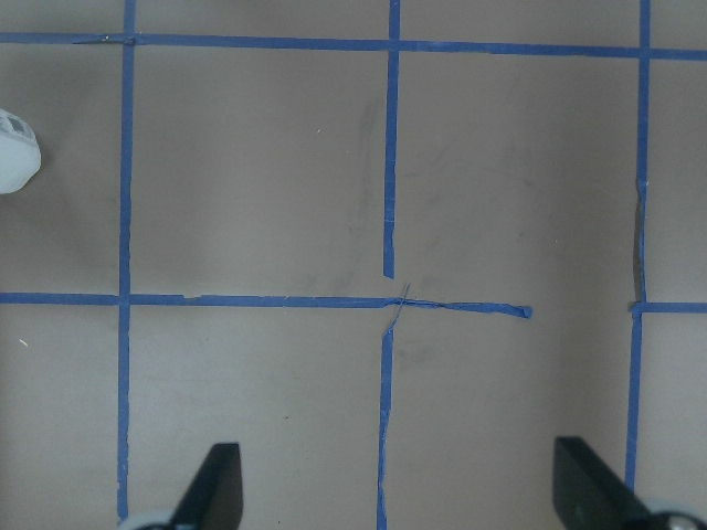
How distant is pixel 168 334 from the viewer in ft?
1.54

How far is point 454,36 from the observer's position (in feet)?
1.56

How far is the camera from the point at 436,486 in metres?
0.48

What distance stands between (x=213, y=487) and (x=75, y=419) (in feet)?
1.39

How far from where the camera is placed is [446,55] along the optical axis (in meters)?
0.47

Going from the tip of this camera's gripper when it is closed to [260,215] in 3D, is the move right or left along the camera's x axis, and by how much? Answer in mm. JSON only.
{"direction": "left", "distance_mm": 99}

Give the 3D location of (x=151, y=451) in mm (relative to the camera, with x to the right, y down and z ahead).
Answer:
(-187, 170, 472)

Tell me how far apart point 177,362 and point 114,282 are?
9.3 centimetres

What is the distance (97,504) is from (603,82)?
0.61 meters

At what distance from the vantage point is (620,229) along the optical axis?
0.48m

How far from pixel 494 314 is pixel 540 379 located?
7.6cm

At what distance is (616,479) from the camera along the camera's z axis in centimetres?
12.0

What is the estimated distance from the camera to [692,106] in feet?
1.58

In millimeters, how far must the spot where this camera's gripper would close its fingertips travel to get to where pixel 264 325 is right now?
327

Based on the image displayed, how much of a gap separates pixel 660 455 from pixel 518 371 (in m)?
0.16

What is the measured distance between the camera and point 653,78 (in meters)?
0.48

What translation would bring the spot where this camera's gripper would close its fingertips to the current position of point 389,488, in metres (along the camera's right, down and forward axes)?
(0.020, 0.150, 0.319)

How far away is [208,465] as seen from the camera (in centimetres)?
13.0

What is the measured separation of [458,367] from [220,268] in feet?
0.79

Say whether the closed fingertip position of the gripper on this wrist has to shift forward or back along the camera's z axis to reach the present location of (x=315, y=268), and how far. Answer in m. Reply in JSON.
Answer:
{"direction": "forward", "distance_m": 0.313}

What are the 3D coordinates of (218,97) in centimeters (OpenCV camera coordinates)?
(-12.5, -15.5, 46.8)

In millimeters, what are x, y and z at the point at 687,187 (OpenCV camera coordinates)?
(314, -75, 483)
